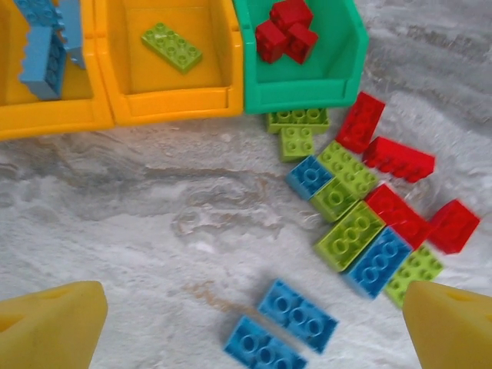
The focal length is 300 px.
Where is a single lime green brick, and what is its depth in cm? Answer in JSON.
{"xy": [171, 47], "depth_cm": 32.9}
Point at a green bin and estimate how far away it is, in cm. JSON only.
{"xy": [304, 92], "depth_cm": 30.0}
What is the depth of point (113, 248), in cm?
27.0
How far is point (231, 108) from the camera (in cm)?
29.0
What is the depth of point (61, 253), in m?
0.263
